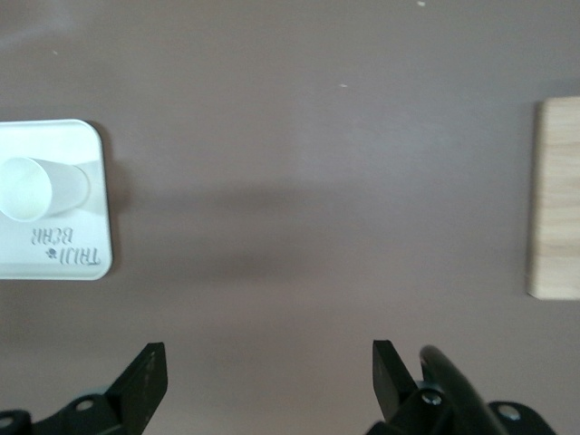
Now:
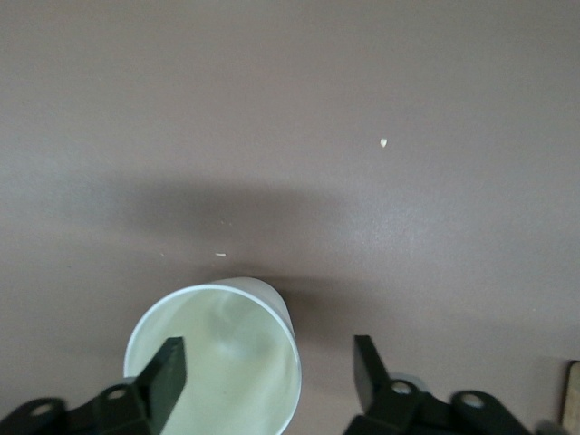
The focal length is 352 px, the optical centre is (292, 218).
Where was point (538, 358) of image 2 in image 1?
[522, 104]
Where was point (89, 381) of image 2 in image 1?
[287, 167]
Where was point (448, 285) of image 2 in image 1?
[468, 75]
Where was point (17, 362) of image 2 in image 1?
[248, 166]
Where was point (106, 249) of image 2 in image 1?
[283, 96]
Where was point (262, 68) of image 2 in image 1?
out of view
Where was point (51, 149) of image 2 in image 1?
[243, 49]
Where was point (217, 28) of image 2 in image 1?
out of view
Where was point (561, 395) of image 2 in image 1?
[536, 121]
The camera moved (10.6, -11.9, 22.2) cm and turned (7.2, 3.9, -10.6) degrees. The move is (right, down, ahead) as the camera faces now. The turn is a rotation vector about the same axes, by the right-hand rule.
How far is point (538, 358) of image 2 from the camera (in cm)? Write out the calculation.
Same point in image 1: (522, 104)
Lens distortion: small
With the camera's turn undone = (522, 104) rotated by (-7.2, -3.9, 10.6) degrees = (496, 193)
Parallax in y = 193 - 358 = -165 px
Pixels from centre = 193 - 218 = -25 px
Depth = (focal length * move down - pixels from centre * move ahead) / parallax = (352 * (-11.9) - (-25) * 22.2) / (-165) = (-4188.8 - (-555)) / (-165) = -3633.8 / (-165) = 22.0 cm
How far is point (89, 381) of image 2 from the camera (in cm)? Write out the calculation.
Same point in image 1: (287, 167)
Lens distortion: small
With the camera's turn undone = (287, 167) rotated by (-7.2, -3.9, 10.6) degrees = (269, 209)
Parallax in x = 269 - 89 = 180 px
Pixels from centre = 269 - 292 = -23 px
Depth = (focal length * move right - pixels from centre * move ahead) / parallax = (352 * 10.6 - (-23) * 22.2) / 180 = (3731.2 - (-510.6)) / 180 = 4241.8 / 180 = 23.6 cm
